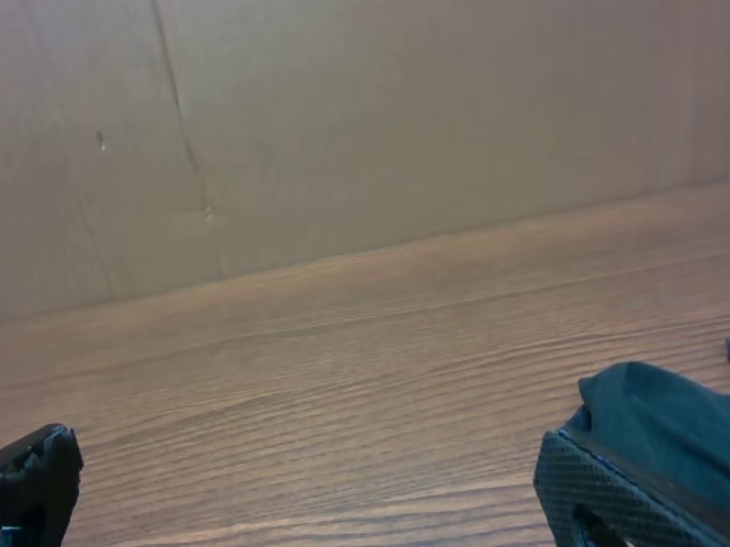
(1) How far should the end effector advance along its axis to be level with the cloth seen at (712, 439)? (Unit: cm)
Solution: 12.7
(2) From the wrist camera, does the cloth show up left or right of the gripper?
Solution: right
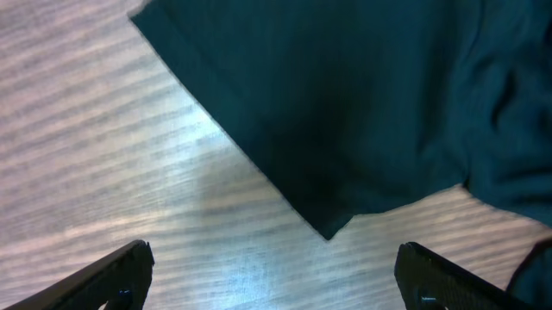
(3) How far should the end effector advance along its axis to be level with the fabric seen at (378, 97)? (Unit: cm)
Solution: 7.3
(4) From the wrist camera, does the fabric seen at (378, 97) show up left or right of the gripper?
Solution: right
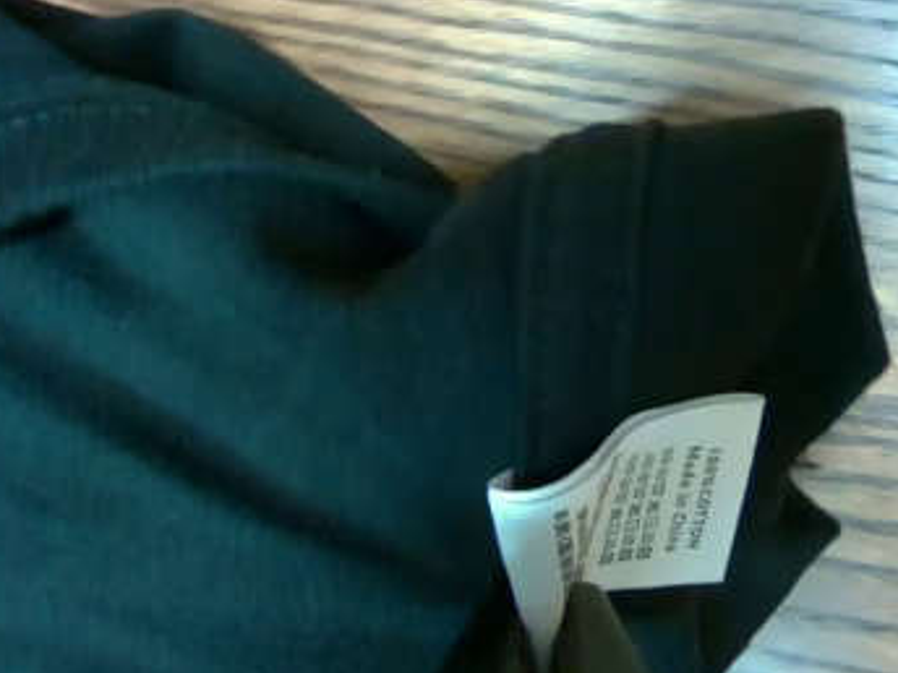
(5) How far should the end effector advance along its axis to be level with the white label? (Unit: cm)
Solution: 0.6
(6) From the wrist camera, does the white label show up left or right of the gripper?
Solution: right
